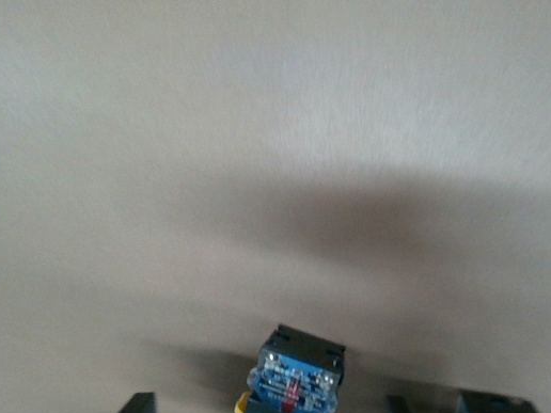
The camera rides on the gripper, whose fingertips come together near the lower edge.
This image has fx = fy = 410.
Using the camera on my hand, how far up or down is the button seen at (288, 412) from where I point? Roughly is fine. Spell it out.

Down: three millimetres.

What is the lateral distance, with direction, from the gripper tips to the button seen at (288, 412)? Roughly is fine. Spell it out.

Right: six millimetres.

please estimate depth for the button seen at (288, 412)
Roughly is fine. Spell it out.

One hundred sixty-six millimetres.

